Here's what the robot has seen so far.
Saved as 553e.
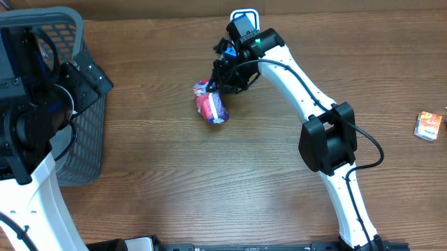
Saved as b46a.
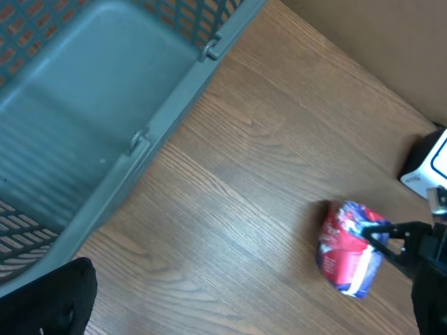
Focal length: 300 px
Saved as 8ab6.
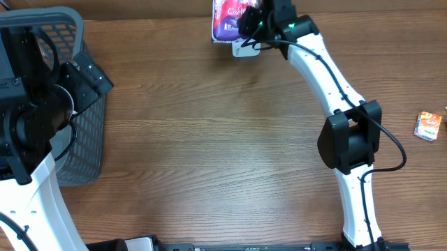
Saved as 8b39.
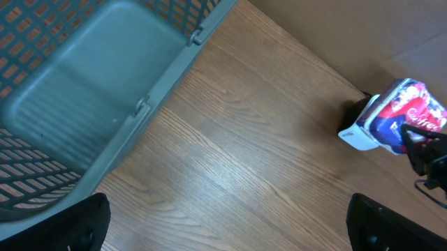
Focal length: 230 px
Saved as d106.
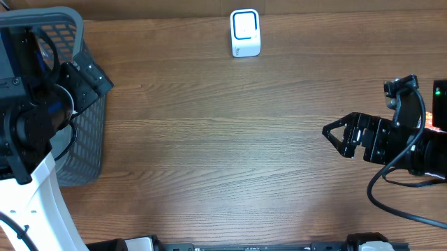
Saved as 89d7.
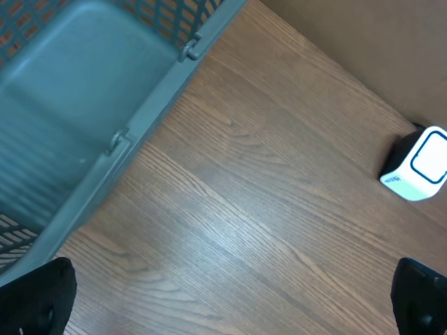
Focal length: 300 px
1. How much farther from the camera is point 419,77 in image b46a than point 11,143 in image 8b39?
0.193 meters
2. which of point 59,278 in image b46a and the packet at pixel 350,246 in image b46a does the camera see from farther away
The packet at pixel 350,246 in image b46a
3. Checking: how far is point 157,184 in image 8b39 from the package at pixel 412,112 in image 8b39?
Approximately 0.518 meters
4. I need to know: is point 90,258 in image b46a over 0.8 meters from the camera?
No
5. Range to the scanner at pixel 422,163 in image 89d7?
Approximately 0.546 meters
